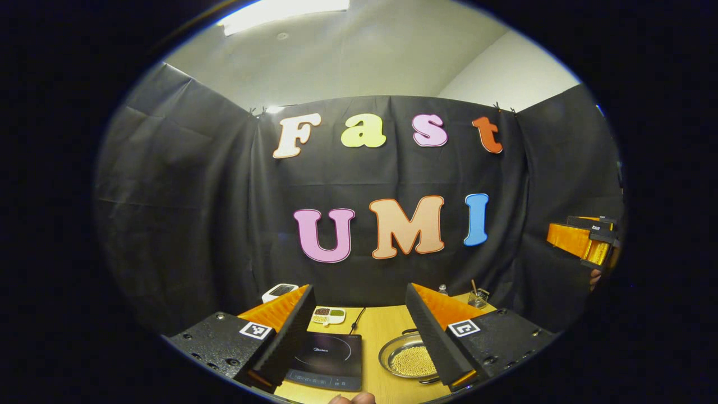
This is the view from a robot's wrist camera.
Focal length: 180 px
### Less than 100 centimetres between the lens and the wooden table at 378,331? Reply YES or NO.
YES

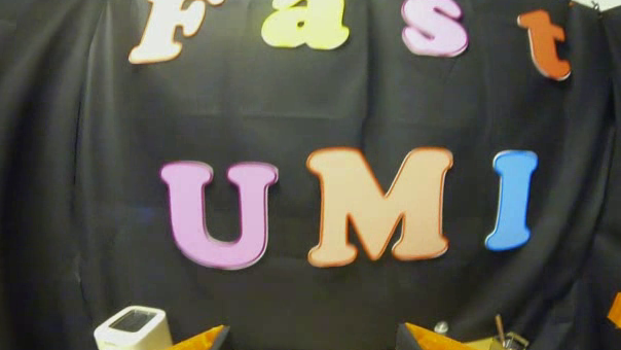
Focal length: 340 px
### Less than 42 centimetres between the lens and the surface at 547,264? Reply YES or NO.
NO

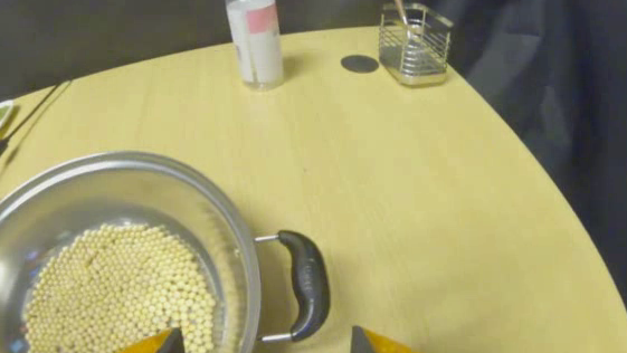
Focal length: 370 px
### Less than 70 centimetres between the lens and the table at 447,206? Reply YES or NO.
YES

